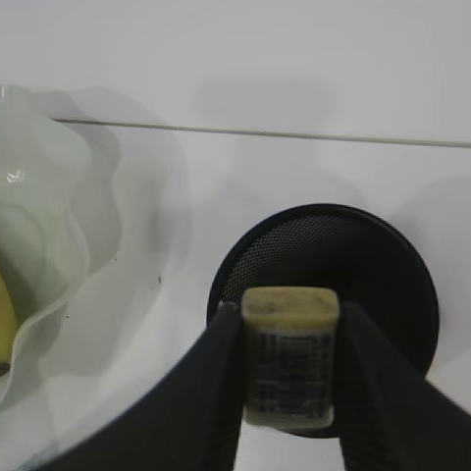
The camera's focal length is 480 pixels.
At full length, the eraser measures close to 3.4 cm.
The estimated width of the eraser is 1.9 cm.
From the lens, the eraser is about 10.8 cm away.
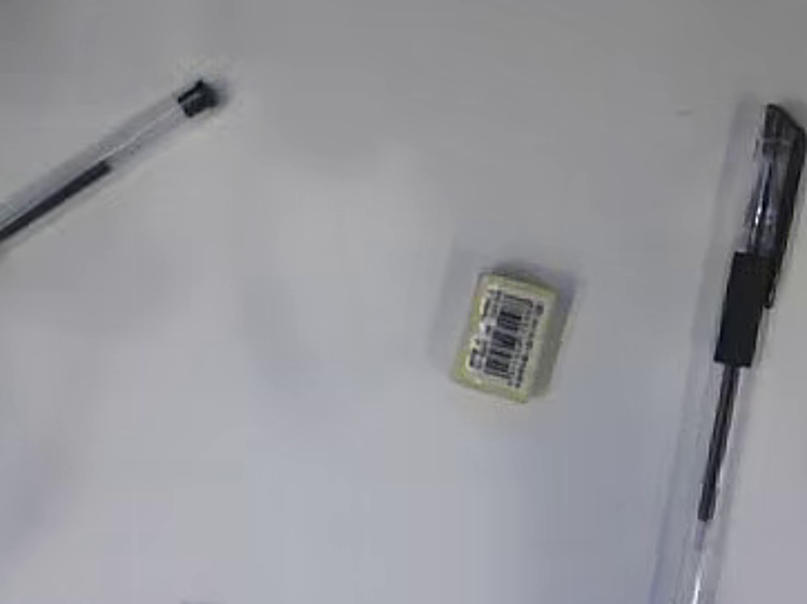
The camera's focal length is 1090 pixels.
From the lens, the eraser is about 29.5 cm away.
